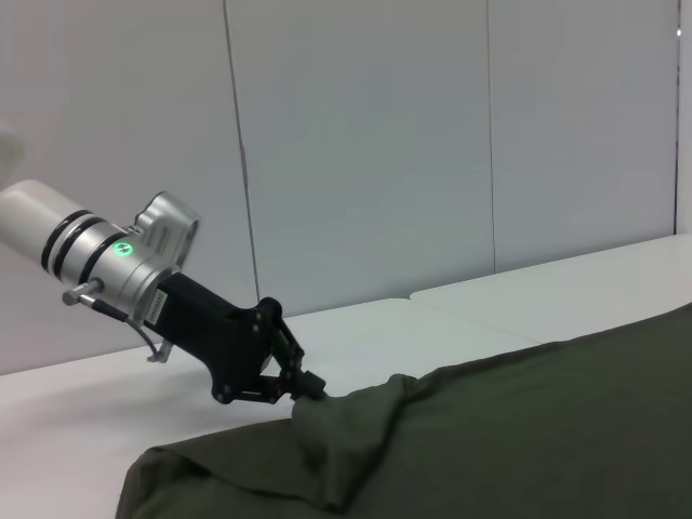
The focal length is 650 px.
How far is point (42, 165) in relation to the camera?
0.70 m

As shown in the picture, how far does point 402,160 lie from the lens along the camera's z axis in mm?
910

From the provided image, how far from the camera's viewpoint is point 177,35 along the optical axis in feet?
2.45

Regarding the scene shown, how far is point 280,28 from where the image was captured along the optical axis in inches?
31.47

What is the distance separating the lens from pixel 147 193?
761mm

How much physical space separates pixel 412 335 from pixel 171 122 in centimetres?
37.0

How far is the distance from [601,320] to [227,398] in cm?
44.1

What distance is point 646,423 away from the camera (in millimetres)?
484

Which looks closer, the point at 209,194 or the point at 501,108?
the point at 209,194

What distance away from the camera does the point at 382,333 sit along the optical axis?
0.76 m

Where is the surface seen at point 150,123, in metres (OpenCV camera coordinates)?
(-0.230, -0.156, 0.750)

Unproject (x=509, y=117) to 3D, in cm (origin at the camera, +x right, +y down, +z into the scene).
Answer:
(23.5, -21.5, 98.3)

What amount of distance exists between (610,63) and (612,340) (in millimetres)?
571

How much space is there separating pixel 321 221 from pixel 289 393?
1.214ft

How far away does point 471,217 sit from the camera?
983 millimetres

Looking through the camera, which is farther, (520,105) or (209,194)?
(520,105)

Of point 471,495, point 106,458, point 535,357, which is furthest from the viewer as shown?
point 535,357

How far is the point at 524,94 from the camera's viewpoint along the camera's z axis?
3.243 ft

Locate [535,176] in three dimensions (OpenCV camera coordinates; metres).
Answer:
(0.286, -0.132, 1.027)

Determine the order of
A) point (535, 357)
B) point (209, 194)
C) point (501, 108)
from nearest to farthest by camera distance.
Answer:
point (535, 357) < point (209, 194) < point (501, 108)

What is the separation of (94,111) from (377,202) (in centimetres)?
37.4

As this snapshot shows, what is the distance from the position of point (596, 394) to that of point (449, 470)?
0.586ft

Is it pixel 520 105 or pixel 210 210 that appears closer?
pixel 210 210
